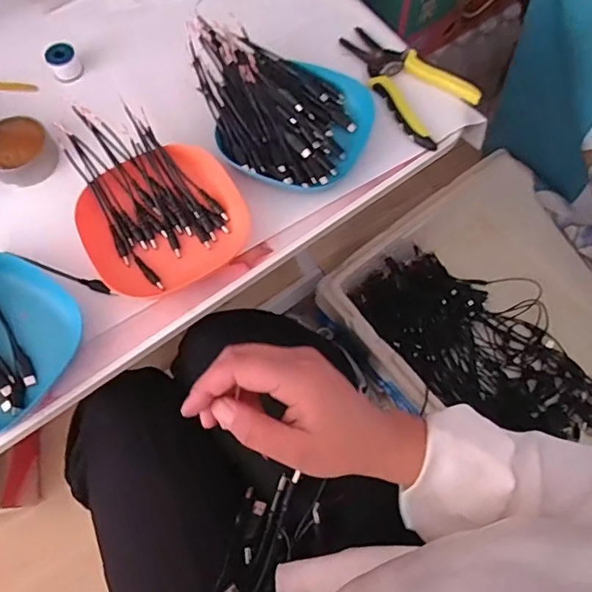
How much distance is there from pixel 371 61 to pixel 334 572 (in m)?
0.474

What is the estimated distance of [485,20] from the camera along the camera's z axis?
0.918 metres

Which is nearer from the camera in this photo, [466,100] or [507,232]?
[466,100]

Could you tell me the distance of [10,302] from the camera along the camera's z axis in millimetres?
453

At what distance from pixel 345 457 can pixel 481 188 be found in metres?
0.782

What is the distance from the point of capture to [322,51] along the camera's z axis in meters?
0.561

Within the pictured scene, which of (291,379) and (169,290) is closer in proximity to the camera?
(291,379)

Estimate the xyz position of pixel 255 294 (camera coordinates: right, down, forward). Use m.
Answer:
(-0.076, -0.002, 0.976)

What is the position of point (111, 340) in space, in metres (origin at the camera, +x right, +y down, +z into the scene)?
(-0.157, 0.038, 0.445)

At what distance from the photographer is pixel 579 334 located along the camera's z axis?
917 mm

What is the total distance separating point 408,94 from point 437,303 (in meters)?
0.457

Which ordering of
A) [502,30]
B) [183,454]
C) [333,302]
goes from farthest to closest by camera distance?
[502,30] → [333,302] → [183,454]

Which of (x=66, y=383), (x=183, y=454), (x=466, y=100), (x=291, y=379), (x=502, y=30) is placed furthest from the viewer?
(x=502, y=30)

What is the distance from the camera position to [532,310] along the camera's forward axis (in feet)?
3.048

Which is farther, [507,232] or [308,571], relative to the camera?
[507,232]

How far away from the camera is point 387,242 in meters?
0.847

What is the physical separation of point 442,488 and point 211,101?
1.257 feet

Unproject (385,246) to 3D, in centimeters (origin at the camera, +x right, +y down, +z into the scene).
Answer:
(14.4, -8.0, 85.0)

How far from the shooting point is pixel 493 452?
0.344 m

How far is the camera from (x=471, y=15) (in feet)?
2.963

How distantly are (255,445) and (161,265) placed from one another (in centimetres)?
21.5

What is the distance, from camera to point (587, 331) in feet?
2.963

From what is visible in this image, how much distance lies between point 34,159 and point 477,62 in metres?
0.831
